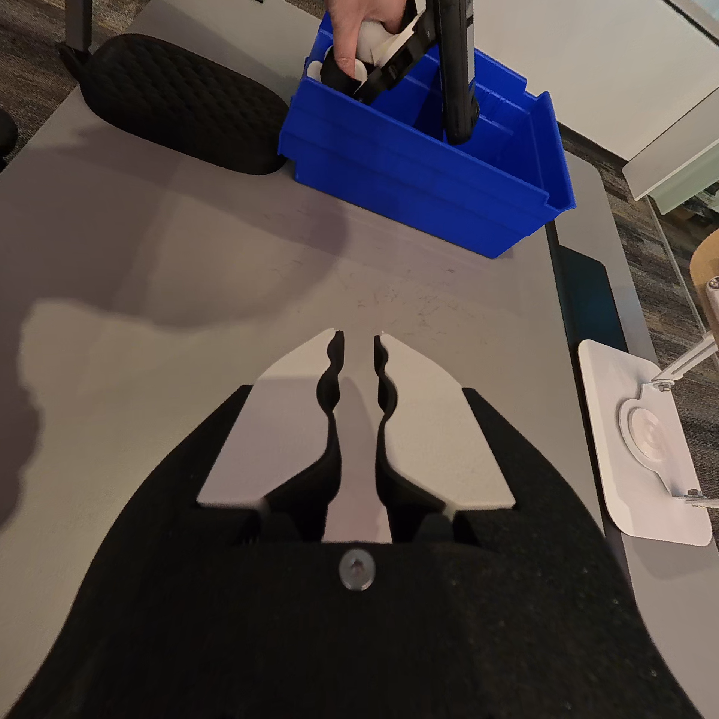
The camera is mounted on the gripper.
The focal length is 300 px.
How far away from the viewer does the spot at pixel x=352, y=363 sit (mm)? about 275 mm
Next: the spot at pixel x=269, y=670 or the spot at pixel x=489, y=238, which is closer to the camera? the spot at pixel x=269, y=670
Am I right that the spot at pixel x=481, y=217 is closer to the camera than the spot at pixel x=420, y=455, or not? nope
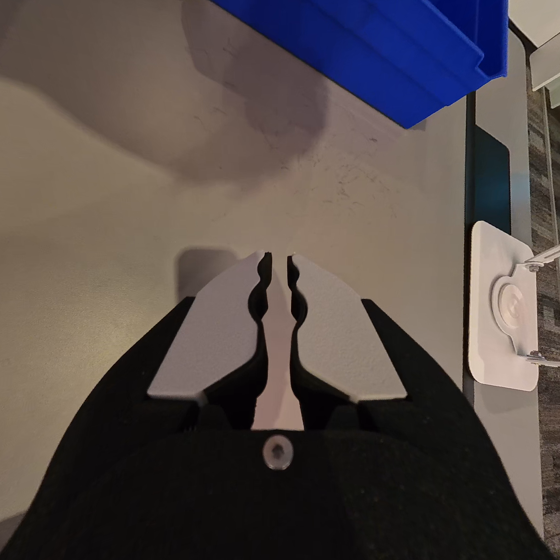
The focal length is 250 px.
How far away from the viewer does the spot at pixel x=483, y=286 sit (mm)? about 351 mm
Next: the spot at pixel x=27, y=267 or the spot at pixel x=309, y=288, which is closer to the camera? the spot at pixel x=309, y=288
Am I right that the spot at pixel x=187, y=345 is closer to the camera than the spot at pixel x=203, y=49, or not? yep
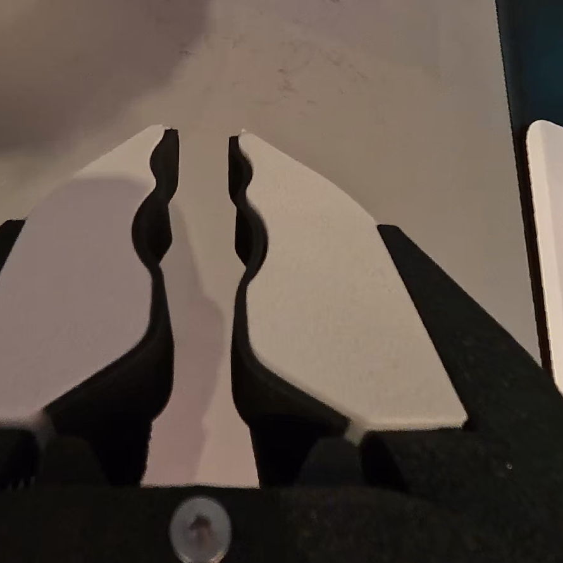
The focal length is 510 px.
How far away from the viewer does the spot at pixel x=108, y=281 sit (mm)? about 79 mm
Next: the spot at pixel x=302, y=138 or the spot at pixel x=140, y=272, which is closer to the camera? the spot at pixel x=140, y=272
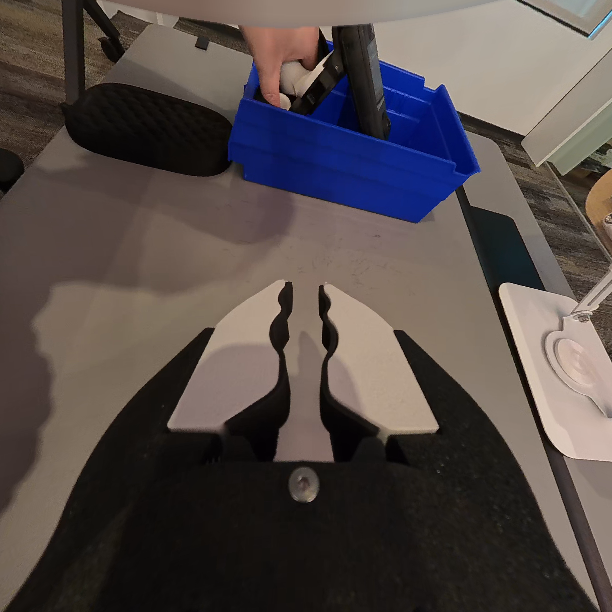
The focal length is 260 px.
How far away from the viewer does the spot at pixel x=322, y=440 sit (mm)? about 225 mm
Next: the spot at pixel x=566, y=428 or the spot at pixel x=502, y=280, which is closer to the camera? the spot at pixel x=566, y=428
